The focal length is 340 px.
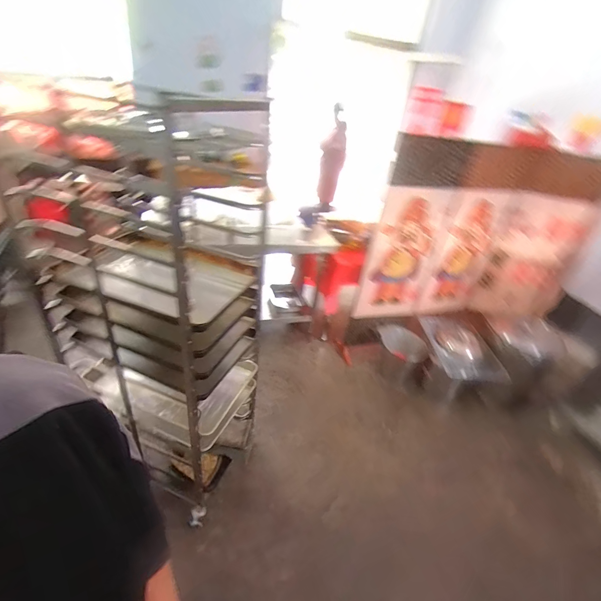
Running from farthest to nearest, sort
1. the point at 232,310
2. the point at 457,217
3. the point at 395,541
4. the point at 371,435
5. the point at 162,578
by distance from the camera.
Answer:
1. the point at 457,217
2. the point at 371,435
3. the point at 395,541
4. the point at 232,310
5. the point at 162,578

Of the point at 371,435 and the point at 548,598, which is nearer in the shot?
the point at 548,598

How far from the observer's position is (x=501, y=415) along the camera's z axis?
212.4cm

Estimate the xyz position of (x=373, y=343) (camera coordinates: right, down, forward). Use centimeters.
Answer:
(54.3, 31.8, 250.9)

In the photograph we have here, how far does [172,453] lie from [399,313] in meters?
1.692

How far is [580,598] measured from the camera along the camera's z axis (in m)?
1.386

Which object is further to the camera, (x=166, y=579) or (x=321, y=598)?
(x=321, y=598)

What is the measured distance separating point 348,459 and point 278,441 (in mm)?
413

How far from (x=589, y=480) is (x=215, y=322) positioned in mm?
2278

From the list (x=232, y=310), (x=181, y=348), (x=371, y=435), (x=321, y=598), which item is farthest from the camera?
(x=371, y=435)

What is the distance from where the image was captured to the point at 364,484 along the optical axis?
5.914 feet

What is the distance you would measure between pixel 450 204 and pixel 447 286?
2.050 ft

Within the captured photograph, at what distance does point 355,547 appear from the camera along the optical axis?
1542 millimetres

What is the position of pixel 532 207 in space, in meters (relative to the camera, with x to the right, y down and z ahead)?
(1.469, -0.591, 2.139)

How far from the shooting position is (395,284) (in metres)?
2.298

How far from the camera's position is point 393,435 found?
2.061m

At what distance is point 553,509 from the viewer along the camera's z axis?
66.46 inches

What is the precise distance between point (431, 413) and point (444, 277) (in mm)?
996

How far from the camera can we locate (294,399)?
213.5 centimetres

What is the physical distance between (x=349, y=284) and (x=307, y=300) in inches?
15.23

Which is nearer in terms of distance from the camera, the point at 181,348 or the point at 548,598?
the point at 181,348

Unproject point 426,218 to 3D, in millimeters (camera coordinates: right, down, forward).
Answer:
(854, -559, 2289)

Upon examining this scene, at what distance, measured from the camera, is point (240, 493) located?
1630 mm
